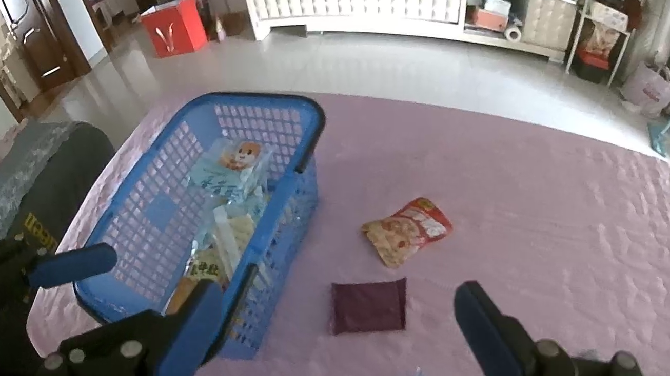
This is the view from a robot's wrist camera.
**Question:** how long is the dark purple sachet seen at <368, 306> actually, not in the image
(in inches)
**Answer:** 2.8in

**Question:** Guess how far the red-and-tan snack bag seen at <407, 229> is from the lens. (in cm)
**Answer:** 32.0cm

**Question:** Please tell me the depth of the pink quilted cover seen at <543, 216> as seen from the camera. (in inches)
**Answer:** 12.5in

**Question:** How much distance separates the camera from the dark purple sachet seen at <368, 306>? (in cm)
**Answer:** 28.1cm

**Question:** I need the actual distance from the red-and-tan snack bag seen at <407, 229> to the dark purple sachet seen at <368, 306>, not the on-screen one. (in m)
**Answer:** 0.090m

